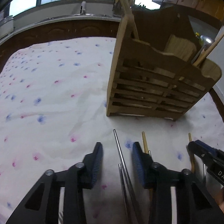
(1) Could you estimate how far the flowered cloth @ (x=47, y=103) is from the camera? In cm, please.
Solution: 17.8 cm
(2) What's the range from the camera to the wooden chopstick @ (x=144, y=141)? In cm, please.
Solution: 17.3 cm
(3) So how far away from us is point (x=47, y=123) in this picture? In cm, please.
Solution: 16.8 cm
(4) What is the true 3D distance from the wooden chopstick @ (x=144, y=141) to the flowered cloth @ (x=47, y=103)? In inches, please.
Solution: 7.5 in
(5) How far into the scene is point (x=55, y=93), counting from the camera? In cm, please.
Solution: 19.2 cm
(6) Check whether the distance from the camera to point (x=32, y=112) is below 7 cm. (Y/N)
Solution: N
